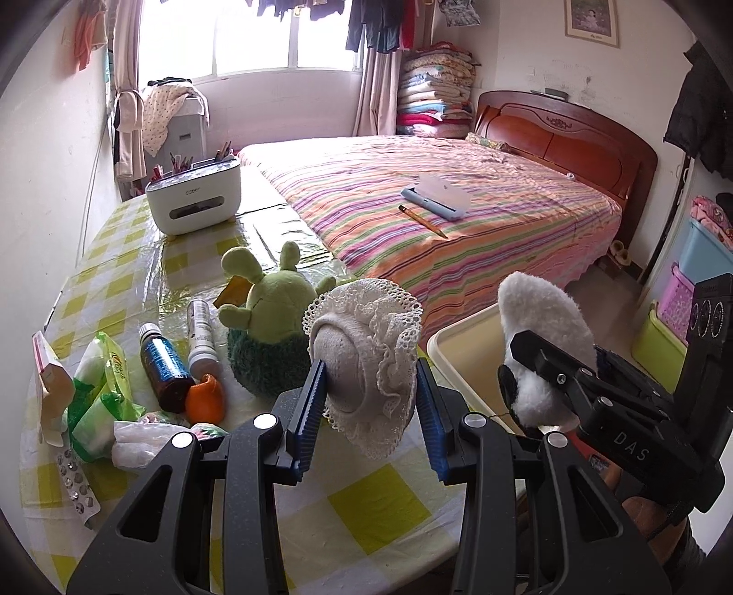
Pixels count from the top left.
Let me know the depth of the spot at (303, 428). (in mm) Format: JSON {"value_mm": 75}
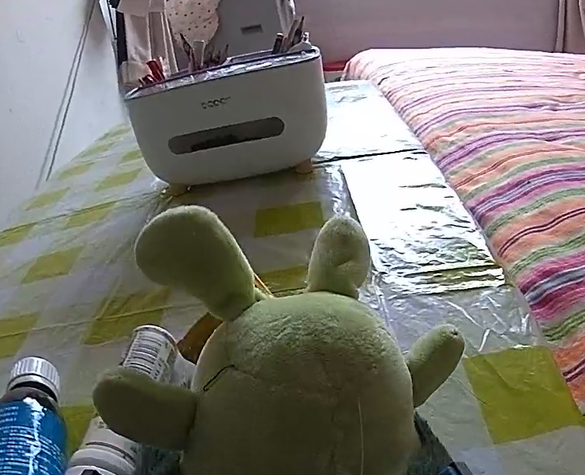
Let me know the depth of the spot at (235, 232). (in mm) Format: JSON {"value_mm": 396}
